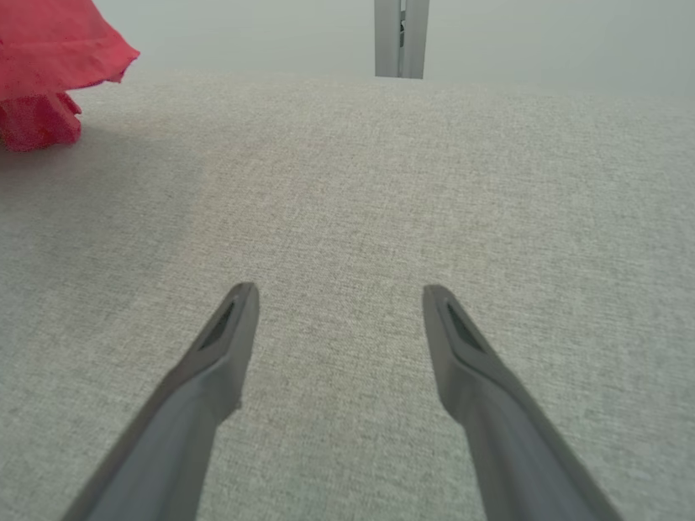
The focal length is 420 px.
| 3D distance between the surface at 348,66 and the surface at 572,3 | 30.5 cm |
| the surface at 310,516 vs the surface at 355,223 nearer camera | The surface at 310,516 |
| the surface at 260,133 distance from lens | 27.3 cm |
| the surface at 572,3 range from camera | 52.6 cm |
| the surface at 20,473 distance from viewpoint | 13.0 cm |
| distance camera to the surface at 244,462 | 12.9 cm |
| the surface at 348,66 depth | 64.7 cm |
